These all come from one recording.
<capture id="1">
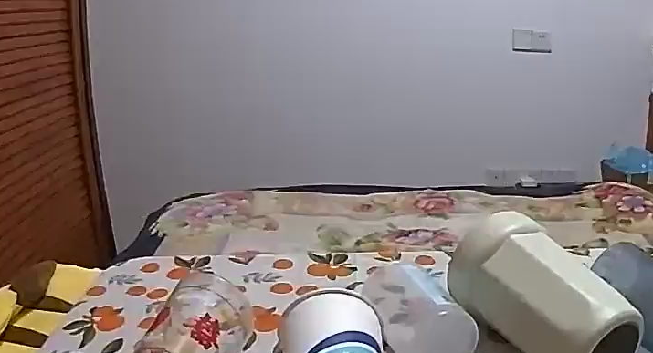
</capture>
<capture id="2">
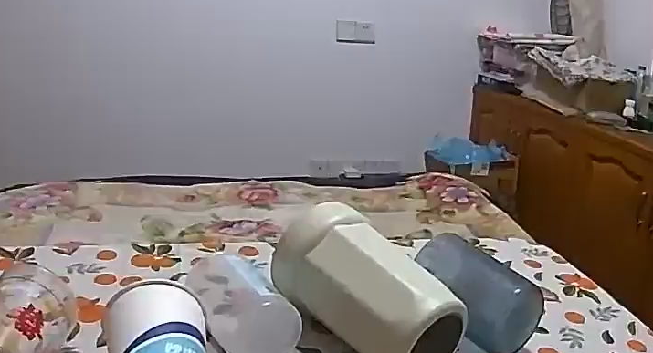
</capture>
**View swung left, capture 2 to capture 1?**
yes

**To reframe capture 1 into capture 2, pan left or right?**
right

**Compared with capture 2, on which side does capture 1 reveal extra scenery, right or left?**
left

